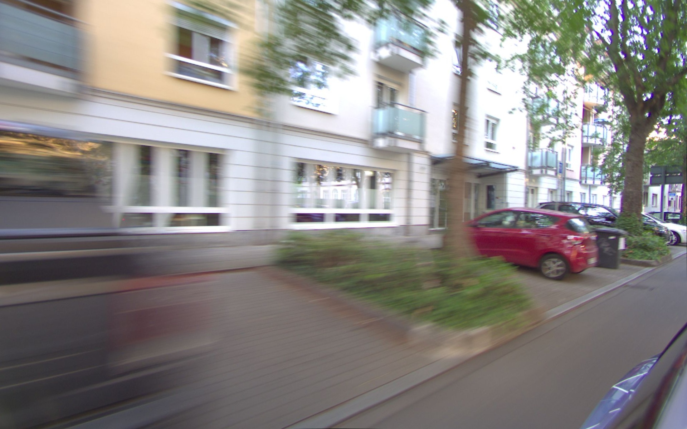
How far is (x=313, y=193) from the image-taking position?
10.7 m

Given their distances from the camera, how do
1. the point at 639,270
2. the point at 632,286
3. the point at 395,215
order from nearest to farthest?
the point at 632,286 → the point at 639,270 → the point at 395,215

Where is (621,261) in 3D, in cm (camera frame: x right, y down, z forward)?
(803, 140, 1009)

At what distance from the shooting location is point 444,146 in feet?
47.9

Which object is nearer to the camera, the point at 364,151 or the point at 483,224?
the point at 483,224

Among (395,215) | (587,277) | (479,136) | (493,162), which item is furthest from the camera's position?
(493,162)

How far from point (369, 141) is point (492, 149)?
27.3 ft

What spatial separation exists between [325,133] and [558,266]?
22.6ft

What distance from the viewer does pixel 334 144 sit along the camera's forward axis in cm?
1094

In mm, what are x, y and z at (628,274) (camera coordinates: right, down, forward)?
(6840, 1459, 8384)

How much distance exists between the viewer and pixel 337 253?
6.20m

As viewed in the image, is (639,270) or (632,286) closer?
(632,286)

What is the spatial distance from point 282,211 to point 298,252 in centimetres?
353

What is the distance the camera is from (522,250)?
8266mm

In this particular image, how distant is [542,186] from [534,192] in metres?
0.55

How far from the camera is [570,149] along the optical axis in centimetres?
2415

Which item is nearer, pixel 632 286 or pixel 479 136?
pixel 632 286

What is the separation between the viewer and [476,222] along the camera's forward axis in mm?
8911

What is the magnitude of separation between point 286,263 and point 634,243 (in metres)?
10.7

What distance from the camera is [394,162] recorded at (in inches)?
501

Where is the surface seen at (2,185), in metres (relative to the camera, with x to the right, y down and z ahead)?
(-2.32, -0.17, 2.45)

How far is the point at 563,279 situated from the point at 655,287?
166 cm

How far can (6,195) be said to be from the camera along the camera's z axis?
2359 mm
